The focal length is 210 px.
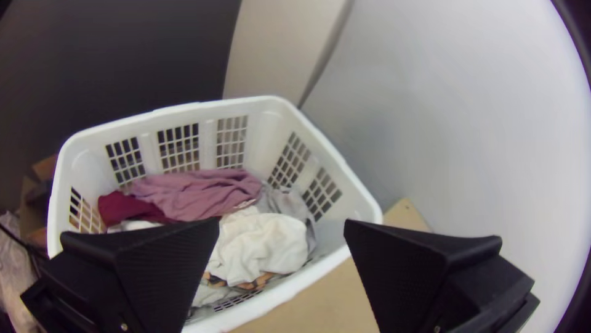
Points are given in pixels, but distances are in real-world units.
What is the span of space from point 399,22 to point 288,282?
51.9 cm

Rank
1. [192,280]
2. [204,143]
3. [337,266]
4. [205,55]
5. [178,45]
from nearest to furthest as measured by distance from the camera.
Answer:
[192,280], [337,266], [204,143], [178,45], [205,55]

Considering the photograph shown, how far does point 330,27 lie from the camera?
1.526 feet

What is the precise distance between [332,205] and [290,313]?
0.260m

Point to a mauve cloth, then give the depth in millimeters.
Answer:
(203,191), 501 millimeters

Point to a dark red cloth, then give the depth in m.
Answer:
(125, 208), 0.377 m

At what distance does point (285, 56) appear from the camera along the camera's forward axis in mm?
640

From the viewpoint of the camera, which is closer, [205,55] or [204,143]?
[204,143]

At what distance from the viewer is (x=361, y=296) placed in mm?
264

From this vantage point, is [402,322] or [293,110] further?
[293,110]

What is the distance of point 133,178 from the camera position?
1.405 feet

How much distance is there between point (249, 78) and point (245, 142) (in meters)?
0.425

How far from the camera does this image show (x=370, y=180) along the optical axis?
0.507 m

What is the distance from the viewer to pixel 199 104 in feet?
1.407

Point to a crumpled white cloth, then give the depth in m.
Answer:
[261,243], 0.393 m

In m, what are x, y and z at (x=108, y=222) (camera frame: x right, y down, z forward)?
(-0.377, 0.115, 0.343)

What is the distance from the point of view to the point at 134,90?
0.767 meters

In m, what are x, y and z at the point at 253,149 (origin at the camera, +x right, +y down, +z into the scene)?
(-0.074, -0.058, 0.583)

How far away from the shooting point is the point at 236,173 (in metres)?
0.578

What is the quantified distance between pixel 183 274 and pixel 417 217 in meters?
0.485
